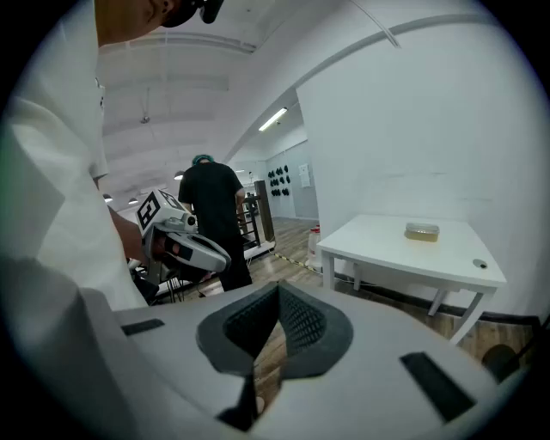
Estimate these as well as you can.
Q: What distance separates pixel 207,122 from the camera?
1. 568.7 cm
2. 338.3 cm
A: 2.
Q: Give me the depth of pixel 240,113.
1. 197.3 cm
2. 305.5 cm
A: 1.
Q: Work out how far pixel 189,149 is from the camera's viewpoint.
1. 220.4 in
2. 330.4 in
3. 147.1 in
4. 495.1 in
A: 3.
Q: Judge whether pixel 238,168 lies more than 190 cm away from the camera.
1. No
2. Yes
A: 2.
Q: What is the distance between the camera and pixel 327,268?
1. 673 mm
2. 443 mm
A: 1.
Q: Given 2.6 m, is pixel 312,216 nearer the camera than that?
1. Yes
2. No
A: 2.
